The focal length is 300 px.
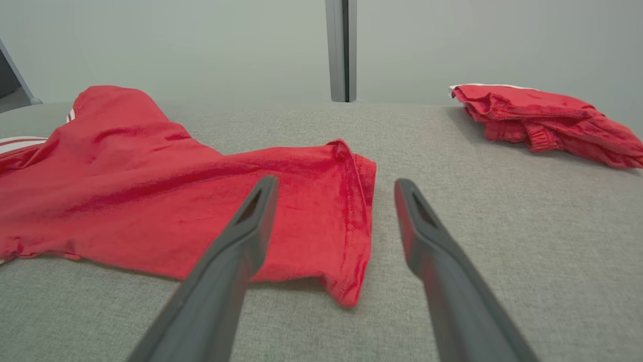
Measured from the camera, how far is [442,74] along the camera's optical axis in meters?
0.63

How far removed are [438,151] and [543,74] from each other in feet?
1.61

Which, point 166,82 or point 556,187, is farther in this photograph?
point 166,82

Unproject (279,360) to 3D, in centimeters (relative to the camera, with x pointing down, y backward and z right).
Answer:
(9.4, -15.8, -2.2)

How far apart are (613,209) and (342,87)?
0.57 meters

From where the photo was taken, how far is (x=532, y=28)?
534 mm

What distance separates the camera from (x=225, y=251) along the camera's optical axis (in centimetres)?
7.7

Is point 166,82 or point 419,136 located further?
point 166,82

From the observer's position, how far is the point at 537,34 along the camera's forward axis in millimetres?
537

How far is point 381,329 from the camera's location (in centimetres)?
16.3

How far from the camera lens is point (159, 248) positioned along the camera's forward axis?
19.9 cm

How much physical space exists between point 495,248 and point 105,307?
0.835ft

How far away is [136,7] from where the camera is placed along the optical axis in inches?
27.02

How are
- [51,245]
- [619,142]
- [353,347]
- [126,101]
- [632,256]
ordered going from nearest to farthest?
[353,347], [632,256], [51,245], [619,142], [126,101]

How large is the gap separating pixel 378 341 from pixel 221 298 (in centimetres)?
12.2

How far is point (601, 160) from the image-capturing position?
25.7 cm

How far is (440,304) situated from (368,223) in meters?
0.13

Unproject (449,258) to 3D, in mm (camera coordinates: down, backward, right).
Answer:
(20, -75, 33)

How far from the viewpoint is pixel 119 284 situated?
0.20 meters

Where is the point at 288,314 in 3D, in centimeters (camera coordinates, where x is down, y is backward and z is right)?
(7.7, -17.5, -1.9)

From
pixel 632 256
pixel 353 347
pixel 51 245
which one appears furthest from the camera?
pixel 51 245

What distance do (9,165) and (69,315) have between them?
20.4 centimetres

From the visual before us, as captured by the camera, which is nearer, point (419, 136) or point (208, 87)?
point (419, 136)
